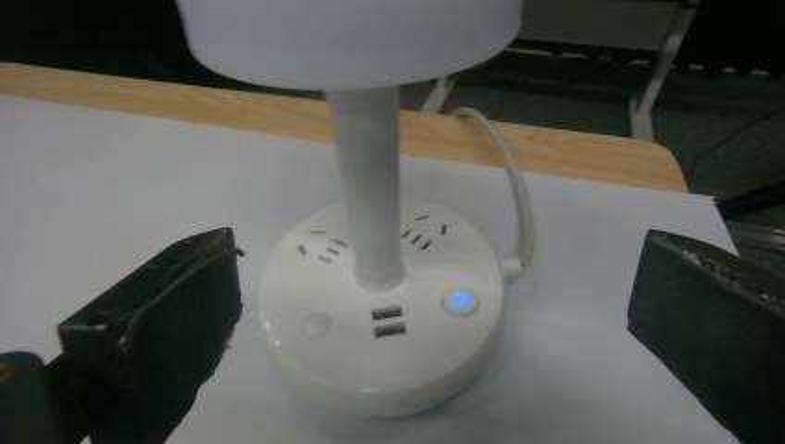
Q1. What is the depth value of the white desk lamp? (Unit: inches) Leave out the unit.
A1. 7.1

